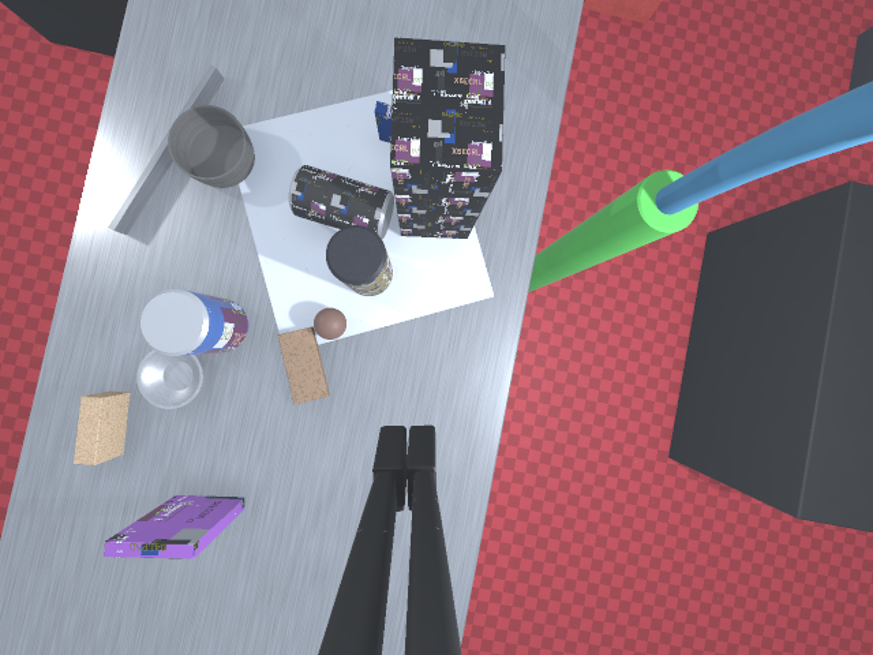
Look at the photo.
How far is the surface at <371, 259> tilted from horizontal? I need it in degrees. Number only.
0
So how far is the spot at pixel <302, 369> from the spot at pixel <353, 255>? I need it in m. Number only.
0.191
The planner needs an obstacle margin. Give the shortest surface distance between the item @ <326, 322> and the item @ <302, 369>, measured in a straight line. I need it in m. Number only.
0.008
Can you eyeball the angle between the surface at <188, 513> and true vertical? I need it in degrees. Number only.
0
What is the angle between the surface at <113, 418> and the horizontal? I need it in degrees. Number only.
90
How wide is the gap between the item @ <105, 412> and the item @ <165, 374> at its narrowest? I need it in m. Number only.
0.027
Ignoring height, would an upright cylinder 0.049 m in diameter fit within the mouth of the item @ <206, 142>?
yes
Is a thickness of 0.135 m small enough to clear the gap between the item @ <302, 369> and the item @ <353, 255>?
no
